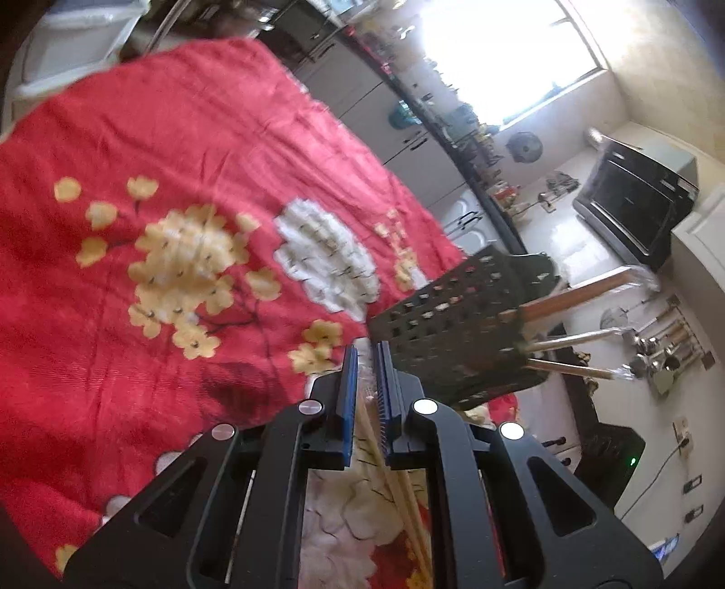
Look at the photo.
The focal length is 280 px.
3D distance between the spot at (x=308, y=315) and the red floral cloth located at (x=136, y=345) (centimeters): 11.4
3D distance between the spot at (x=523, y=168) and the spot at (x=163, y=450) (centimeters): 261.2
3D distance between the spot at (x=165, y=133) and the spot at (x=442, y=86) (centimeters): 225.8
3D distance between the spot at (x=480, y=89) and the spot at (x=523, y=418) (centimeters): 231.8
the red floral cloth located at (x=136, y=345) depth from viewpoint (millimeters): 91
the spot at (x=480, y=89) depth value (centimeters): 169.8
